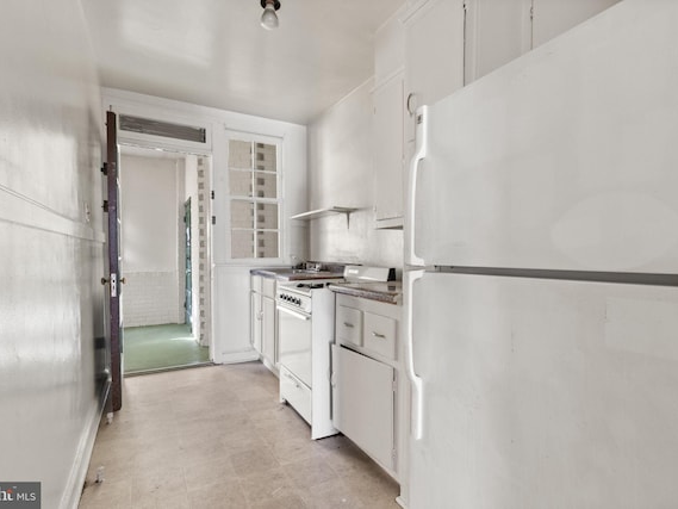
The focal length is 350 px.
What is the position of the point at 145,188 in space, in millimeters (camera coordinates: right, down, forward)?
(-3027, -1028, 5452)

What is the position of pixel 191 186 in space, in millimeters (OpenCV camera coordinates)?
(-2161, -994, 5083)

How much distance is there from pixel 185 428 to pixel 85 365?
0.75 meters

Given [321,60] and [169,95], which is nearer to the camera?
[321,60]

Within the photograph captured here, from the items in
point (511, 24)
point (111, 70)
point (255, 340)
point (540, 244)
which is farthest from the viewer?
point (255, 340)

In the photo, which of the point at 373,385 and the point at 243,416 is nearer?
the point at 373,385

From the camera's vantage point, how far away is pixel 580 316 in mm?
691

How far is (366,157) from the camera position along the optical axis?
2996mm

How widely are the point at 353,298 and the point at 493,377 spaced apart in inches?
45.3

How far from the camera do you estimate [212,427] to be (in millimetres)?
2330

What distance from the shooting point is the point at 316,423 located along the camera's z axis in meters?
2.14

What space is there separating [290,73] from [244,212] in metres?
1.55

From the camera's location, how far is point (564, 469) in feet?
2.37

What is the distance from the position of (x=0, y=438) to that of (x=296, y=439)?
62.9 inches

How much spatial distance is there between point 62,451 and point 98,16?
2.45 meters

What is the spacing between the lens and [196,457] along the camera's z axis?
6.55ft

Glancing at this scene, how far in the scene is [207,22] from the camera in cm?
222

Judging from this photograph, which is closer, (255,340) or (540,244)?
(540,244)

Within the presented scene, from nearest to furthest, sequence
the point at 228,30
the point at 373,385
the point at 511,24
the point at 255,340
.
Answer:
1. the point at 511,24
2. the point at 373,385
3. the point at 228,30
4. the point at 255,340

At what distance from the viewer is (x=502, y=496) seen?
846mm

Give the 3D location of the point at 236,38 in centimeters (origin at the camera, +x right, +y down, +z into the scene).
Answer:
(-71, -149, 239)

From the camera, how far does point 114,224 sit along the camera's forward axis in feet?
8.28

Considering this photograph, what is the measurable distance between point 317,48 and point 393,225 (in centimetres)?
150
